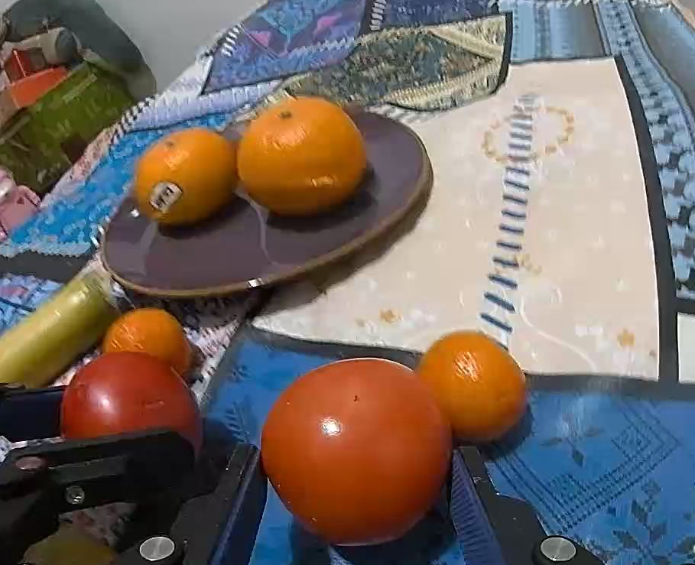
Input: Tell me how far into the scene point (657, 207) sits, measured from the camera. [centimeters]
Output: 16.8
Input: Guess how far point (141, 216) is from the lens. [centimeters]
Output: 28.2
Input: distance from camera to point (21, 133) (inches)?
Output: 49.7
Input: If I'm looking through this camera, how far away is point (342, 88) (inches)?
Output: 16.0
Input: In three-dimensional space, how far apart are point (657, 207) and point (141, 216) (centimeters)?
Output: 28.6
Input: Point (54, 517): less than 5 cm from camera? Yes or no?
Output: No
